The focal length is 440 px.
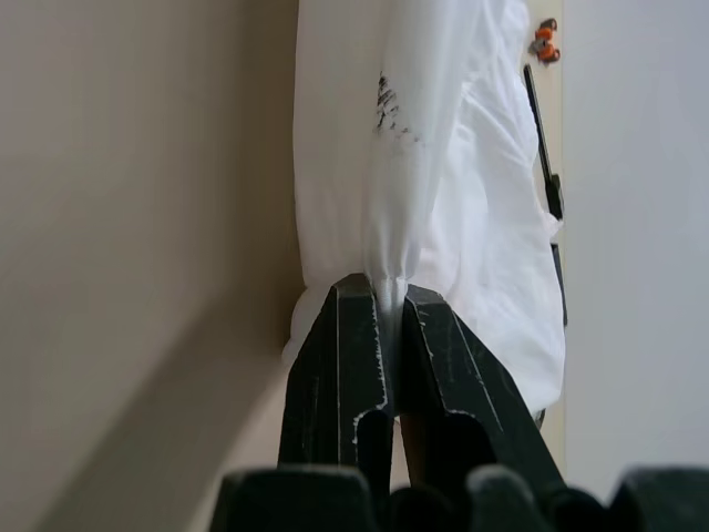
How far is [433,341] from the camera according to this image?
0.068 meters

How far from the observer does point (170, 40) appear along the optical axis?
0.092 metres

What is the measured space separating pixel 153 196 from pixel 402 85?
54 mm

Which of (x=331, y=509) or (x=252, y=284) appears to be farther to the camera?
(x=252, y=284)

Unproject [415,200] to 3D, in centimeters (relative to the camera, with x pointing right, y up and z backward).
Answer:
(1.1, 1.0, -7.4)

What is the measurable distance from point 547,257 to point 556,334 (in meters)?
0.034

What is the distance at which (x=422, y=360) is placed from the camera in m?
0.066

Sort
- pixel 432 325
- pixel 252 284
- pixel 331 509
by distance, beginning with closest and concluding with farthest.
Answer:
pixel 331 509, pixel 432 325, pixel 252 284

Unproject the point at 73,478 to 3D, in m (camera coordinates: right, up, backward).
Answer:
(-0.050, -0.040, -0.078)

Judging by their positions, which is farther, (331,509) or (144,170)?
(144,170)

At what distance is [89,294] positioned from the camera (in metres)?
0.080

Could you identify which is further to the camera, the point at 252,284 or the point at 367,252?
the point at 252,284

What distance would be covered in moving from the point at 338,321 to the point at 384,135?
0.031 meters

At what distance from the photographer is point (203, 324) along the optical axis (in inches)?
3.93

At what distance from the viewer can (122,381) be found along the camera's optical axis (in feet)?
0.279

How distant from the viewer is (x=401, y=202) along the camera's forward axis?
0.243ft

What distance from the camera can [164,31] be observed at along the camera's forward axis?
9.0cm

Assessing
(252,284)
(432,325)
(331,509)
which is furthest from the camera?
(252,284)

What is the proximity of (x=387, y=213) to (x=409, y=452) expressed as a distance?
39mm

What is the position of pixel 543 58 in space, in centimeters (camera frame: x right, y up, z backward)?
(22.6, 23.6, -51.3)

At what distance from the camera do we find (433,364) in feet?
0.212

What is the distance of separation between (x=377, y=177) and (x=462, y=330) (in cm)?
2.9

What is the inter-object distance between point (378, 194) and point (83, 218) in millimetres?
53
